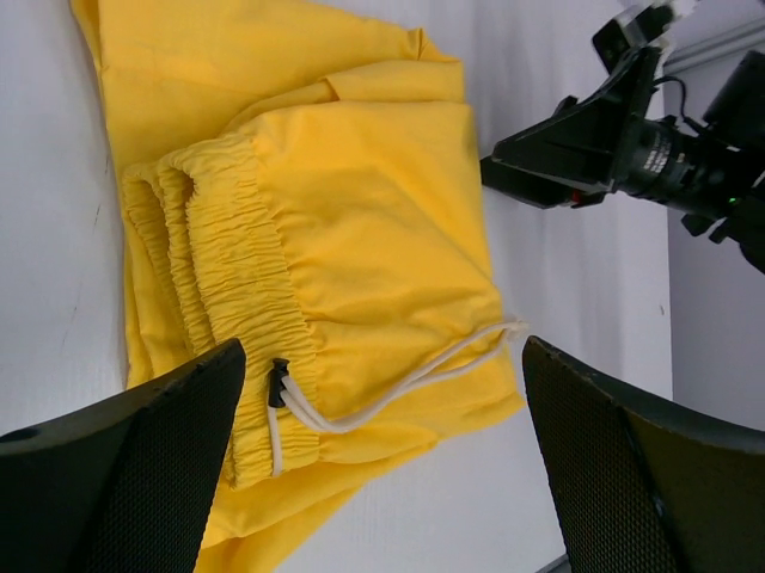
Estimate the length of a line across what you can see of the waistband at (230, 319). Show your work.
Real size ≈ 15.3 cm
Opposite edges: (180, 150), (272, 457)
Size in the image = √((272 - 180)² + (457 - 150)²) = 320 px
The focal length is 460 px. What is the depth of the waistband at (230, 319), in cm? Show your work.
Depth = focal length · real size / size in the image = 460 · 15.3 / 320 = 22.0 cm
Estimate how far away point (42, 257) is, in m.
0.204
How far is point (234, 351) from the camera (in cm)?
13.9
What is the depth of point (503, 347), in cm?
34.0
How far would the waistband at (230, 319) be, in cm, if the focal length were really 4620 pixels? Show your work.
Depth = focal length · real size / size in the image = 4620 · 15.3 / 320 = 220.9 cm
